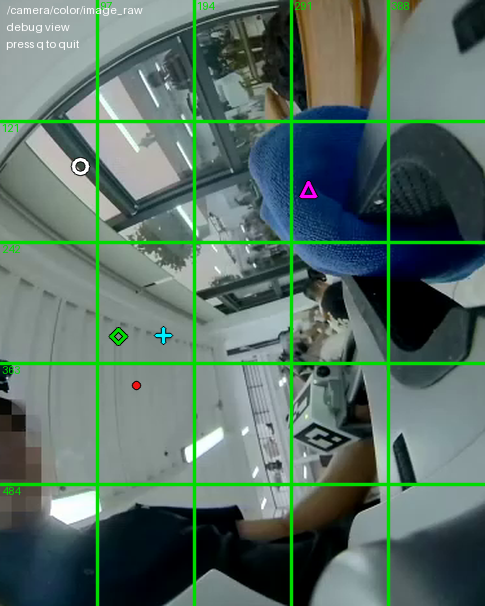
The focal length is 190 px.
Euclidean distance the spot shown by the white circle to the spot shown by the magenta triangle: 1.40 m
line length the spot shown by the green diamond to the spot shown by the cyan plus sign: 0.82 m
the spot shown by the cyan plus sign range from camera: 2.83 m
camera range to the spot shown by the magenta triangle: 0.07 m
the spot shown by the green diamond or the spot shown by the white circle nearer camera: the spot shown by the white circle
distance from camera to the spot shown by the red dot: 2.12 m
